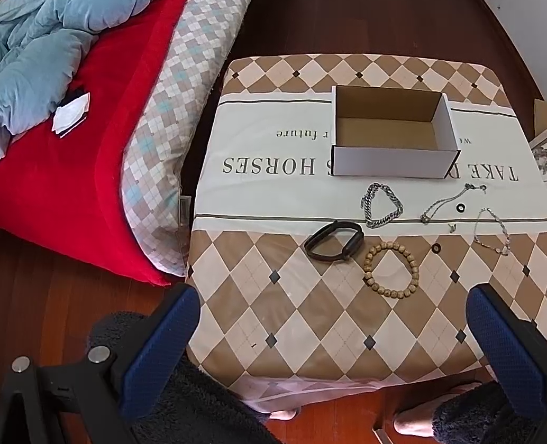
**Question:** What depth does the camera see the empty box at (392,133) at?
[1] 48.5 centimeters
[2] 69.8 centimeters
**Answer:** [1]

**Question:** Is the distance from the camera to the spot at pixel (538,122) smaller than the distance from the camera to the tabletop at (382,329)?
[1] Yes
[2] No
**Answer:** [2]

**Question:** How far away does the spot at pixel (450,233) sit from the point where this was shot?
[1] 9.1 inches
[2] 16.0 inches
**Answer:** [2]

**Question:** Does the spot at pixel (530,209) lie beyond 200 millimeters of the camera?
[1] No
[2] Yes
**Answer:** [2]

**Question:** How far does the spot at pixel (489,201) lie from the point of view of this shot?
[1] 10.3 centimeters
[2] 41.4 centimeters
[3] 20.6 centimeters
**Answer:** [2]

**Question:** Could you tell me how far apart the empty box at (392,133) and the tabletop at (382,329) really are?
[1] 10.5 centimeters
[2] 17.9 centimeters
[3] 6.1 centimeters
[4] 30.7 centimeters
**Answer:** [4]

